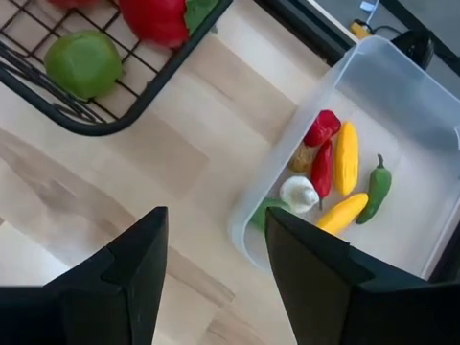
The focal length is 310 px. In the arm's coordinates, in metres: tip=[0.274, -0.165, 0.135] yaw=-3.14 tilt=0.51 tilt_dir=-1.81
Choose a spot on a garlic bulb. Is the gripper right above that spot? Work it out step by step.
Garlic bulb: pixel (300, 195)
Where the gripper would land: (183, 216)
Gap right in the picture ≈ 0.092 m
Gap up in the picture ≈ 0.017 m
Picture right, in the arm's axes = (cos(yaw), sin(yaw)) = (cos(-3.14), sin(-3.14)) = (-1.000, -0.002)
Picture up, in the arm's axes = (-sin(yaw), cos(yaw)) = (0.002, -1.000)
Move = gap right × picture right + gap up × picture up = 0.092 × (-1.000, -0.002) + 0.017 × (0.002, -1.000) = (-0.092, -0.017) m
New position = tip + move = (0.274, -0.165) + (-0.092, -0.017) = (0.182, -0.182) m
Distance to move = √((-0.092)² + (-0.017)²) = 0.094 m
Lined up (within 0.02 m)? 0.094 ≥ 0.02, so no
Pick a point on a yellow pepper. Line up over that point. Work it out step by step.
Yellow pepper: pixel (346, 156)
Where the gripper would land: (183, 216)
Gap right in the picture ≈ 0.138 m
Gap up in the picture ≈ 0.050 m
Picture right, in the arm's axes = (cos(yaw), sin(yaw)) = (cos(-3.14), sin(-3.14)) = (-1.000, -0.002)
Picture up, in the arm's axes = (-sin(yaw), cos(yaw)) = (0.002, -1.000)
Move = gap right × picture right + gap up × picture up = 0.138 × (-1.000, -0.002) + 0.050 × (0.002, -1.000) = (-0.138, -0.050) m
New position = tip + move = (0.274, -0.165) + (-0.138, -0.050) = (0.136, -0.215) m
Distance to move = √((-0.138)² + (-0.050)²) = 0.147 m
Lined up to begin with (within 0.02 m)? 0.147 ≥ 0.02, so no
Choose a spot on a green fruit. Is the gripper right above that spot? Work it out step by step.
Green fruit: pixel (82, 63)
Where the gripper would land: (183, 216)
Gap right in the picture ≈ -0.073 m
Gap up in the picture ≈ 0.101 m
Picture right, in the arm's axes = (cos(yaw), sin(yaw)) = (cos(-3.14), sin(-3.14)) = (-1.000, -0.002)
Picture up, in the arm's axes = (-sin(yaw), cos(yaw)) = (0.002, -1.000)
Move = gap right × picture right + gap up × picture up = -0.073 × (-1.000, -0.002) + 0.101 × (0.002, -1.000) = (0.073, -0.101) m
New position = tip + move = (0.274, -0.165) + (0.073, -0.101) = (0.347, -0.266) m
Distance to move = √(0.073² + (-0.101)²) = 0.125 m
Lined up (within 0.02 m)? 0.125 ≥ 0.02, so no
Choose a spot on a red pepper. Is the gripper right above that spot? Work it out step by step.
Red pepper: pixel (323, 126)
Where the gripper would land: (183, 216)
Gap right in the picture ≈ 0.112 m
Gap up in the picture ≈ 0.072 m
Picture right, in the arm's axes = (cos(yaw), sin(yaw)) = (cos(-3.14), sin(-3.14)) = (-1.000, -0.002)
Picture up, in the arm's axes = (-sin(yaw), cos(yaw)) = (0.002, -1.000)
Move = gap right × picture right + gap up × picture up = 0.112 × (-1.000, -0.002) + 0.072 × (0.002, -1.000) = (-0.112, -0.072) m
New position = tip + move = (0.274, -0.165) + (-0.112, -0.072) = (0.162, -0.237) m
Distance to move = √((-0.112)² + (-0.072)²) = 0.133 m
Lined up (within 0.02 m)? 0.133 ≥ 0.02, so no
